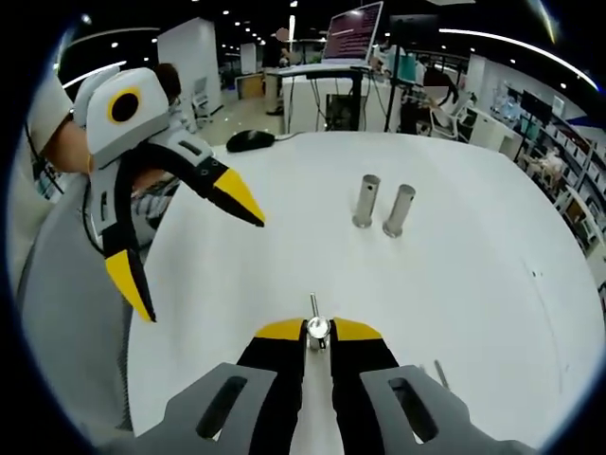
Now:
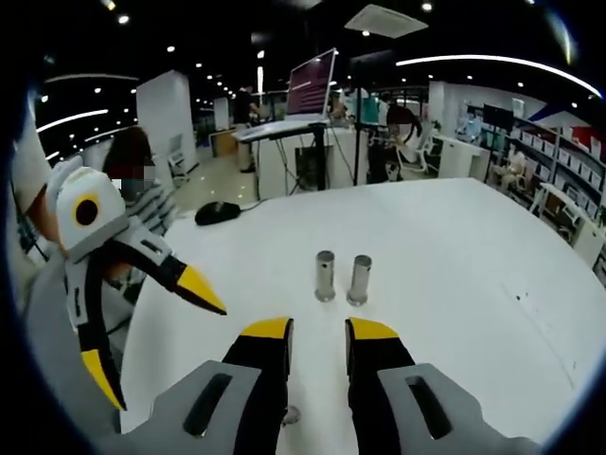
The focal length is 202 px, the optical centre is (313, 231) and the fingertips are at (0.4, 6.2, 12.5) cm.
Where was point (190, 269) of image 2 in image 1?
[231, 172]
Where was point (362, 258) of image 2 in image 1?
[406, 187]
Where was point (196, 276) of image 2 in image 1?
[237, 179]
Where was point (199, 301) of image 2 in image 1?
[235, 209]
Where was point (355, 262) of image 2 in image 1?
[399, 190]
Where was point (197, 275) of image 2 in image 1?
[238, 178]
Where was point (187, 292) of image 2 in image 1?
[224, 196]
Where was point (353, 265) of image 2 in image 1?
[397, 194]
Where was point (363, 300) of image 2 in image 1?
[398, 232]
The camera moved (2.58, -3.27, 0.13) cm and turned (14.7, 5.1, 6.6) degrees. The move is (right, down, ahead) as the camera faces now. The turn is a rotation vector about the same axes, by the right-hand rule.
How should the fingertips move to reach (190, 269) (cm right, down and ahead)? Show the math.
Same point in image 1: (231, 172)
Lens distortion: too large to triangulate
Depth ≈ 14.1 cm
Right of the camera ≈ -10.0 cm
Down from the camera ≈ 3.1 cm
Offset = (right, down, depth) − fingertips = (-10.0, 3.1, 14.1) − (0.4, 6.2, 12.5) = (-10.4, -3.1, 1.6) cm
Between the fingers? no
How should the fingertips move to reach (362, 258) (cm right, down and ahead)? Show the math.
Same point in image 1: (406, 187)
Lens distortion: too large to triangulate
Depth ≈ 20.6 cm
Right of the camera ≈ 5.2 cm
Down from the camera ≈ 2.8 cm
Offset = (right, down, depth) − fingertips = (5.2, 2.8, 20.6) − (0.4, 6.2, 12.5) = (4.8, -3.4, 8.1) cm
Between the fingers? no
